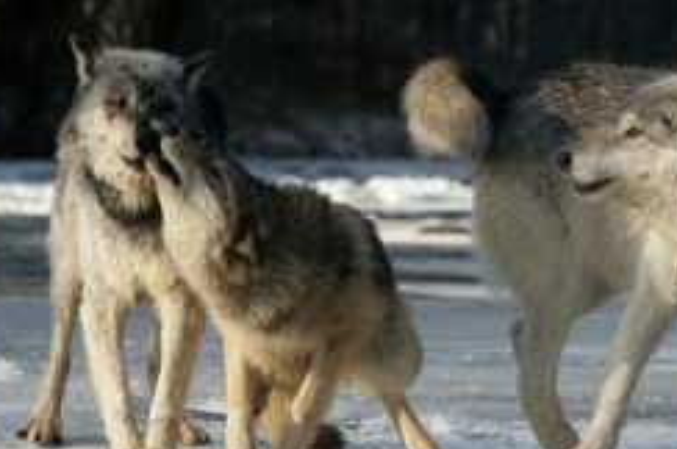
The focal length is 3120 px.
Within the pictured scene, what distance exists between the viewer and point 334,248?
1053 centimetres

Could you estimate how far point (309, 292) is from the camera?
34.0ft

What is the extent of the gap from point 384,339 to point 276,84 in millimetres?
49393

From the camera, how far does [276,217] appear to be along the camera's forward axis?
34.2 ft

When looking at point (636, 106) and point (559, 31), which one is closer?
point (636, 106)

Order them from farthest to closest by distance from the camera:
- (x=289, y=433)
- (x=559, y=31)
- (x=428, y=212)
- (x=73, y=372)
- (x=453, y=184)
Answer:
1. (x=559, y=31)
2. (x=453, y=184)
3. (x=428, y=212)
4. (x=73, y=372)
5. (x=289, y=433)

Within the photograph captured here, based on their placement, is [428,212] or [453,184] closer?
[428,212]

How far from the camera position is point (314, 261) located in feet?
34.2

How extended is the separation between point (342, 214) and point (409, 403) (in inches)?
39.0

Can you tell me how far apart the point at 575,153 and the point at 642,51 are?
68.6 meters

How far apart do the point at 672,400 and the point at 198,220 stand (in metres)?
3.45

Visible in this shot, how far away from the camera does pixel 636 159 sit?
34.5 ft

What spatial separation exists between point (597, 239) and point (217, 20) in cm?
4887

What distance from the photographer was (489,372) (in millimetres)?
14205

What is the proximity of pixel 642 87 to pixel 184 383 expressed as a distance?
1968 millimetres

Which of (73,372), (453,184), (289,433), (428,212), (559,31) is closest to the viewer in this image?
(289,433)

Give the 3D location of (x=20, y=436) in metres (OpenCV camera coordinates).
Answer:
(-1.13, 0.76, 11.18)

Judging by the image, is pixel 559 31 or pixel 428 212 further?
pixel 559 31

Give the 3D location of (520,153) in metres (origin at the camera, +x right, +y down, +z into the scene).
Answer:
(0.69, -0.27, 11.81)

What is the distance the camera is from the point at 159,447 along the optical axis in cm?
1037

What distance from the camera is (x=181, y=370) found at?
10603 millimetres

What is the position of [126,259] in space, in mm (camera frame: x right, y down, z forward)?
(-729, 119, 10755)

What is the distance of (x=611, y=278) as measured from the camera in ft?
36.6
